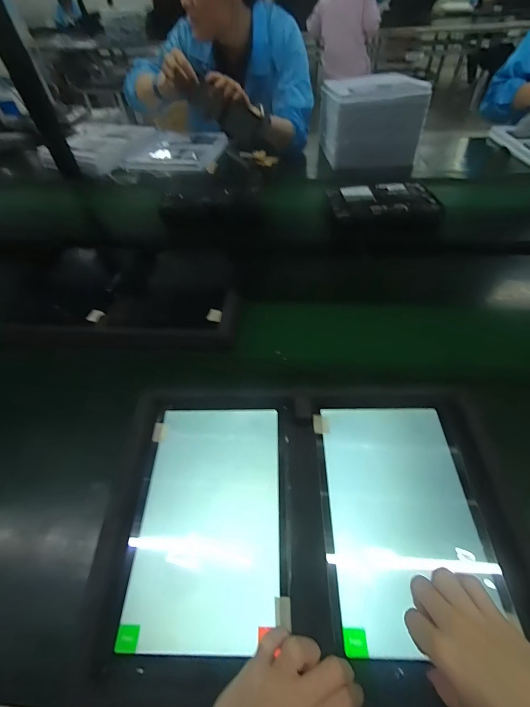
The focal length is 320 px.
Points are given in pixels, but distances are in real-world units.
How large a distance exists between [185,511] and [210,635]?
0.365ft

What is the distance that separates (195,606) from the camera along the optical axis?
12.10 inches

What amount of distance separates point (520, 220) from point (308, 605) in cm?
93.4

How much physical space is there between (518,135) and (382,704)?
4.624 feet

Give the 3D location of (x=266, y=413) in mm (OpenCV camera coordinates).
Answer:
(1, 79, 416)

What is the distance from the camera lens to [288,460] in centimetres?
39.2

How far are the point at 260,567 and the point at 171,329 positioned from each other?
358 millimetres

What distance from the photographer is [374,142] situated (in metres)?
0.901

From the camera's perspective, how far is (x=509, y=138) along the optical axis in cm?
97.5

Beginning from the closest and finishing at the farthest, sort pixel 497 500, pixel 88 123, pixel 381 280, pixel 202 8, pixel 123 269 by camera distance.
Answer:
pixel 497 500
pixel 123 269
pixel 381 280
pixel 202 8
pixel 88 123

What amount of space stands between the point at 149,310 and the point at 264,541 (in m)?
0.387

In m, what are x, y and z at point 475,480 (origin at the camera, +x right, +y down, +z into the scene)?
(0.234, 0.141, 0.353)

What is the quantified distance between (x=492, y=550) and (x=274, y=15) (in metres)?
1.308

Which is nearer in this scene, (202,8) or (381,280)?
(381,280)

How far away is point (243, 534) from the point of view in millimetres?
340

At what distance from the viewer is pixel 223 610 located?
304 millimetres

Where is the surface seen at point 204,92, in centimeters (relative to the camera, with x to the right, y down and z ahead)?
(-14.2, -60.8, 74.0)

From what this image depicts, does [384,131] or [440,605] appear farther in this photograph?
[384,131]

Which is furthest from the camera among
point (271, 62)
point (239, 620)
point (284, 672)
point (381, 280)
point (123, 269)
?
point (271, 62)

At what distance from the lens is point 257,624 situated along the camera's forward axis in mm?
293

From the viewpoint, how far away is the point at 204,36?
35.69 inches

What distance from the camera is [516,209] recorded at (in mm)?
782

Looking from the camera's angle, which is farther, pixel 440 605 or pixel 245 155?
pixel 245 155
